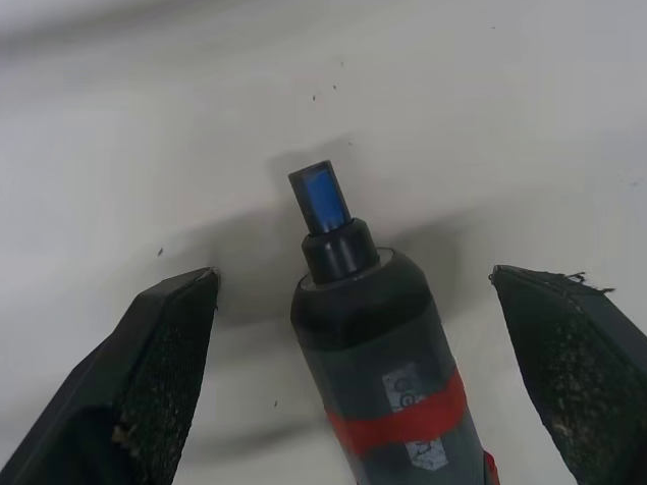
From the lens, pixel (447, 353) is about 9.6 centimeters away.
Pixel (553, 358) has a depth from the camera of 7.5 centimeters.
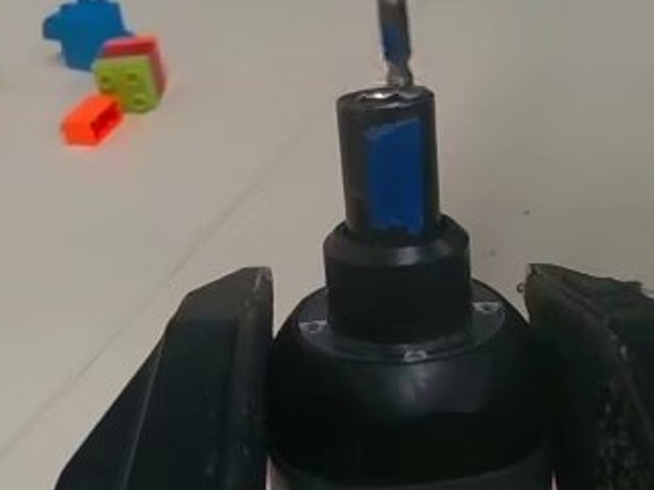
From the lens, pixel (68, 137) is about 44.2 centimeters away.
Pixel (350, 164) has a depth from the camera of 8.5 centimeters.
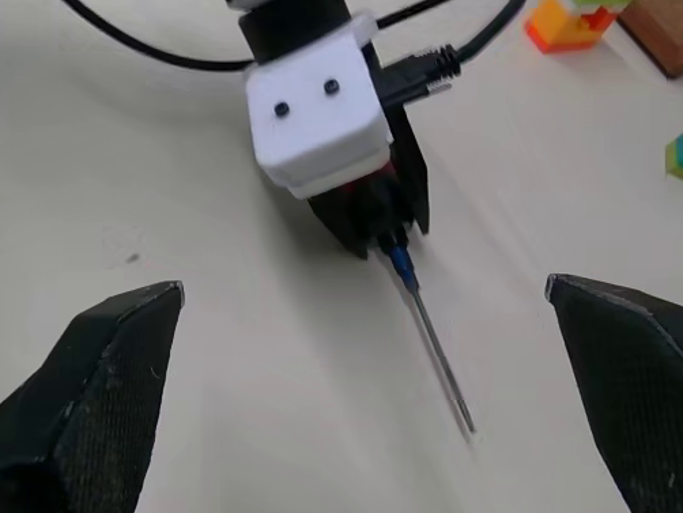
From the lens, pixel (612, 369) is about 8.4 centimeters away.
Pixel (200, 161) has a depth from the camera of 29.6 centimeters.
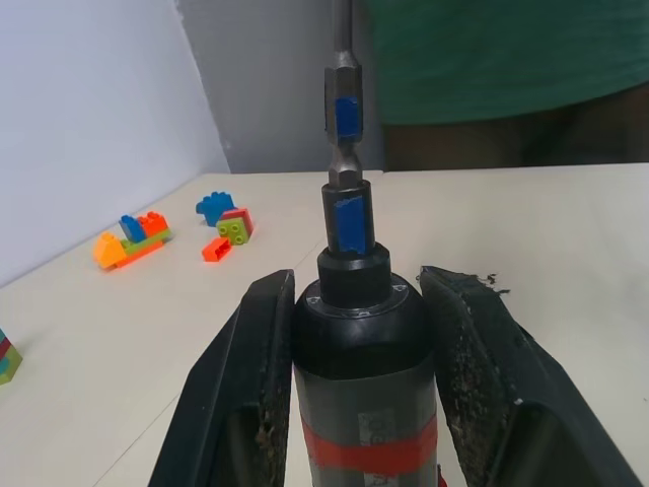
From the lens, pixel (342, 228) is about 8.4 centimeters away.
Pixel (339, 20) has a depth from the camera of 7.5 centimeters.
